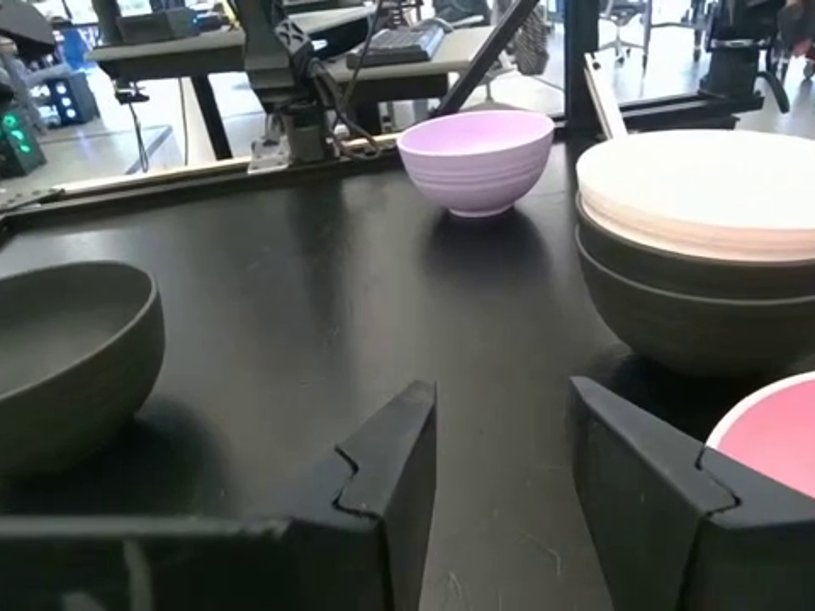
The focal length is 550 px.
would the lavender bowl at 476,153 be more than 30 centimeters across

No

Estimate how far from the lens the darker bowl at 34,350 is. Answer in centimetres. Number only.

33.7

